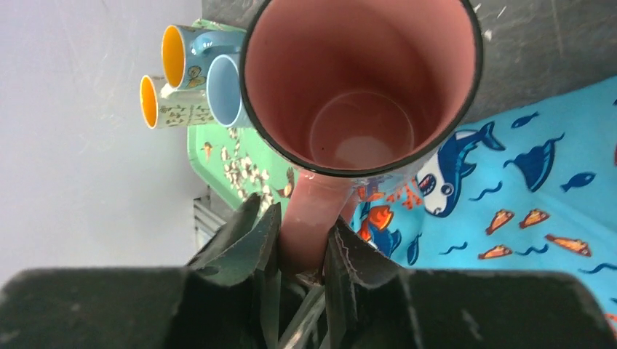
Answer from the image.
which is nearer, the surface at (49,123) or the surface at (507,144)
surface at (507,144)
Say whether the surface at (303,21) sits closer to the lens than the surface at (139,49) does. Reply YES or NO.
YES
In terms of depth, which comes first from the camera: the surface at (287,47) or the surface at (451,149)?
surface at (287,47)
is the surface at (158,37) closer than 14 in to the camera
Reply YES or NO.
NO
